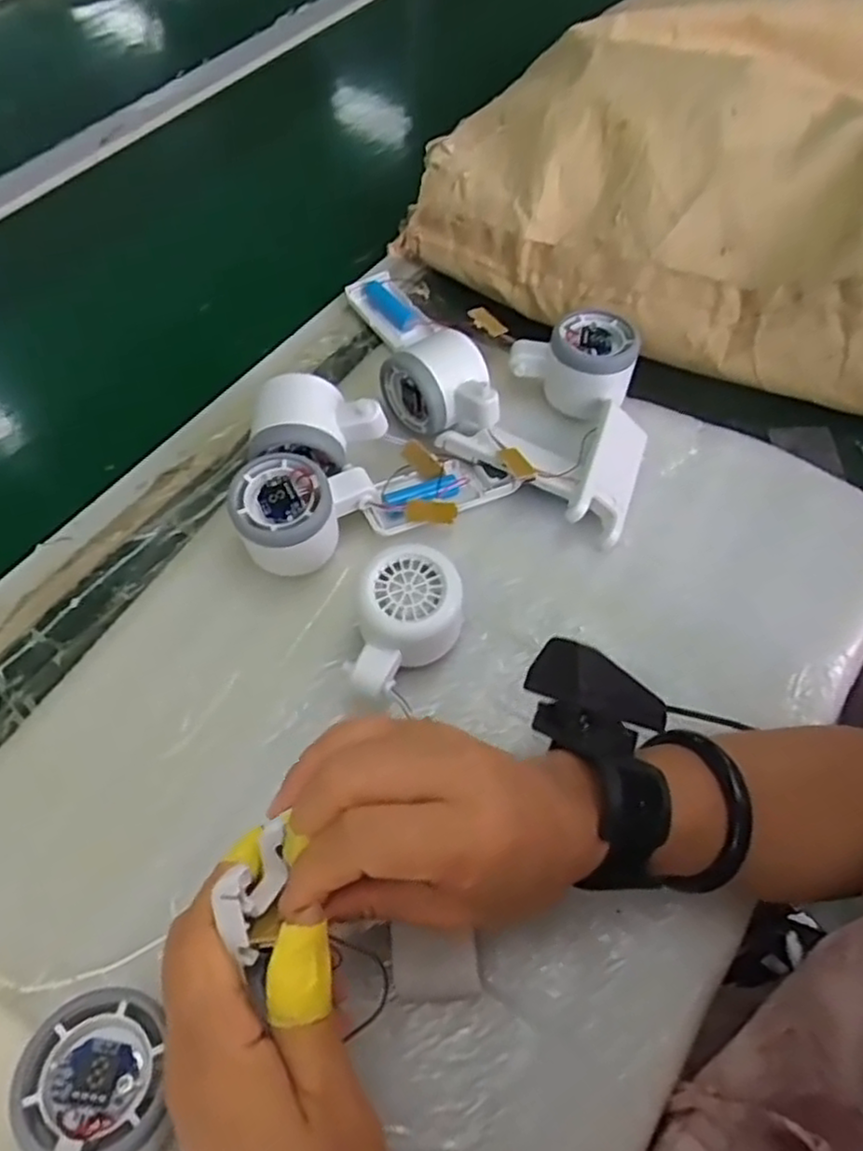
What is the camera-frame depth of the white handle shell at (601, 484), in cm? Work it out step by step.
Opposite edges: (615, 402), (571, 523)
True size parallel to the image plane ≈ 8.3 cm
Size in the image = √((615 − 571)² + (523 − 402)²) = 129 px
Focal length ≈ 720 px
Distance from the camera = focal length × true size ÷ size in the image = 720 × 8.3 ÷ 129 = 46.3 cm
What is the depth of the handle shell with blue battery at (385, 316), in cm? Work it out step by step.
Opposite edges: (360, 279), (417, 342)
True size parallel to the image plane ≈ 6.5 cm
Size in the image = √((417 − 360)² + (342 − 279)²) = 85 px
Distance from the camera = focal length × true size ÷ size in the image = 720 × 6.5 ÷ 85 = 55.1 cm
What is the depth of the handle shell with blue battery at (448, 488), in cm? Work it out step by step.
Opposite edges: (365, 518), (504, 472)
True size parallel to the image plane ≈ 9.3 cm
Size in the image = √((504 − 365)² + (518 − 472)²) = 146 px
Distance from the camera = focal length × true size ÷ size in the image = 720 × 9.3 ÷ 146 = 45.9 cm
